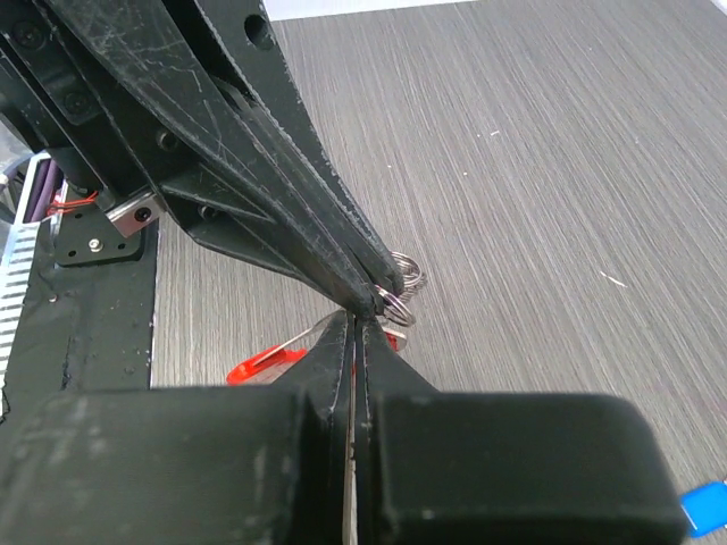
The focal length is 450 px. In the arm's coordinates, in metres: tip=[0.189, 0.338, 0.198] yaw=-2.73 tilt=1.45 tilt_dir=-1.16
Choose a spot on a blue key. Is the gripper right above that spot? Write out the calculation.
Blue key: at (702, 504)
Going straight down, the gripper lands at: (356, 325)
Error right in the image ≈ 0.220 m
Error up in the image ≈ -0.037 m
Image right, in the arm's axes = (cos(yaw), sin(yaw)) = (cos(-2.73), sin(-2.73)) = (-0.916, -0.400)
Image up, in the arm's axes = (-sin(yaw), cos(yaw)) = (0.400, -0.916)
Move = error right × image right + error up × image up = 0.220 × (-0.916, -0.400) + (-0.037) × (0.400, -0.916) = (-0.216, -0.054) m
New position = tip + move = (0.189, 0.338) + (-0.216, -0.054) = (-0.027, 0.284) m
Length of the move = √((-0.216)² + (-0.054)²) = 0.223 m
Lined up (within 0.02 m)? 0.223 ≥ 0.02, so no
